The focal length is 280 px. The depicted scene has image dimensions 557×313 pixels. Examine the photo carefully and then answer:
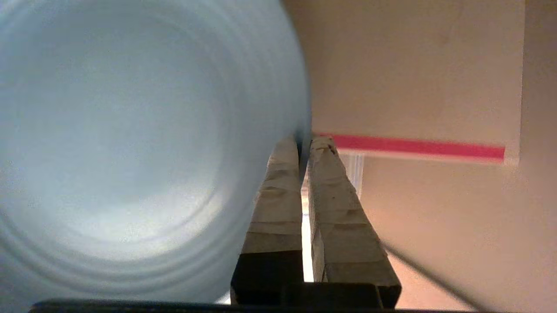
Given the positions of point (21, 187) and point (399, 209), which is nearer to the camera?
point (21, 187)

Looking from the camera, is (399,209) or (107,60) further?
(399,209)

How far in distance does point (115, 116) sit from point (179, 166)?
4.8 cm

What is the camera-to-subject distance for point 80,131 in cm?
16.5

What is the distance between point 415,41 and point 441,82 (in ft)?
0.10

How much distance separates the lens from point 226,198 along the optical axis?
0.17 m

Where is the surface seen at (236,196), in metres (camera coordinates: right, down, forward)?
(-0.025, 0.023, 0.163)

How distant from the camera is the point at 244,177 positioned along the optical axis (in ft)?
0.53

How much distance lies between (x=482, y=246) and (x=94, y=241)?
0.26 m

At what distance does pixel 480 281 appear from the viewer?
19.0 cm

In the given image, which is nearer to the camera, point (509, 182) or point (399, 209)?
point (509, 182)

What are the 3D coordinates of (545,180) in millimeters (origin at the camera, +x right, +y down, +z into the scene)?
(148, 13, 152)

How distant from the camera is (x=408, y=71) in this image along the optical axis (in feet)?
0.56

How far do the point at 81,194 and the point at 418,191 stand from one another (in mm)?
272

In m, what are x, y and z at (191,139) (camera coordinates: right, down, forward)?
(-0.053, -0.011, 0.168)

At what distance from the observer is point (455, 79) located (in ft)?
0.56

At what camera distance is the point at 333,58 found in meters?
0.17

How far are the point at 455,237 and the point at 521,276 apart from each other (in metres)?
0.05

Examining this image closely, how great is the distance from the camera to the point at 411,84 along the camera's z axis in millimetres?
169

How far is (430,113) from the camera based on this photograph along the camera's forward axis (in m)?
0.17
